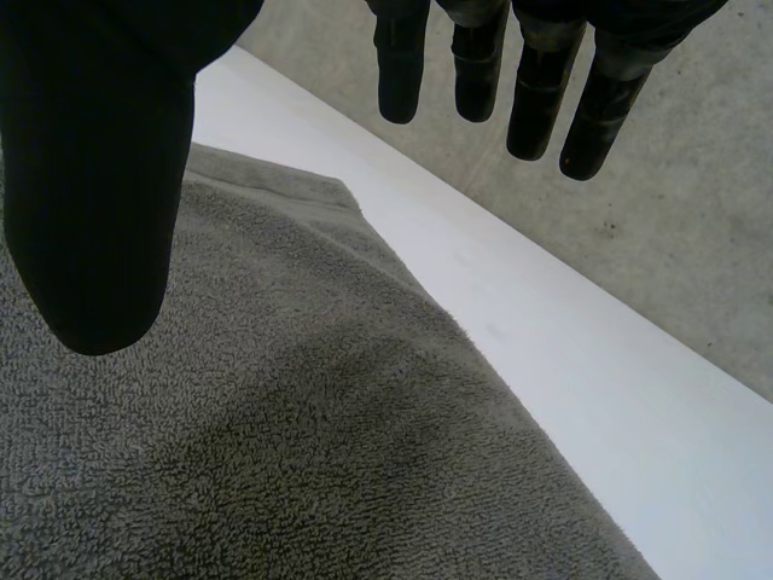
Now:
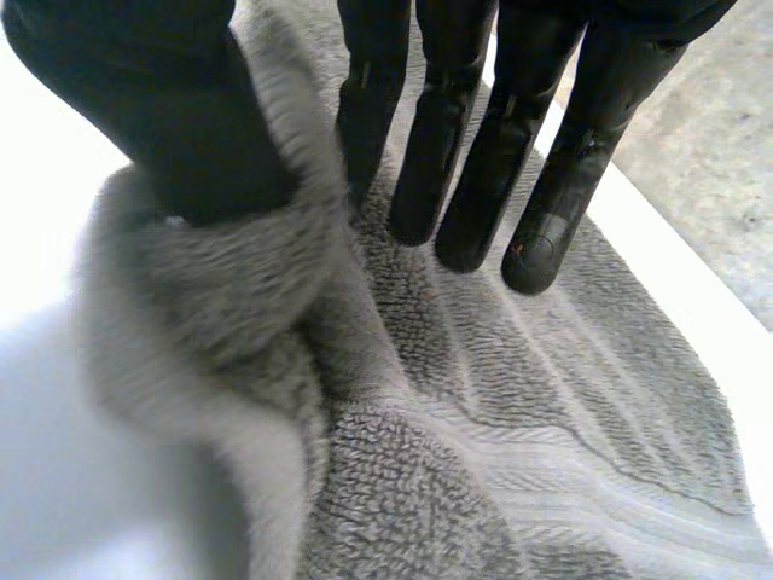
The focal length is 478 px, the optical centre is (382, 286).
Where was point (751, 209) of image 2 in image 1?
[609, 216]
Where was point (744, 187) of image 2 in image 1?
[596, 198]
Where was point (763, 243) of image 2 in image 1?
[630, 246]
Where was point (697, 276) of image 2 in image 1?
[579, 293]
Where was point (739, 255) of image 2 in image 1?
[613, 262]
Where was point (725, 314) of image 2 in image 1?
[614, 326]
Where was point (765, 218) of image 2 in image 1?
[622, 222]
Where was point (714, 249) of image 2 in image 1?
[590, 261]
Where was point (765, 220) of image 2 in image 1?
[623, 224]
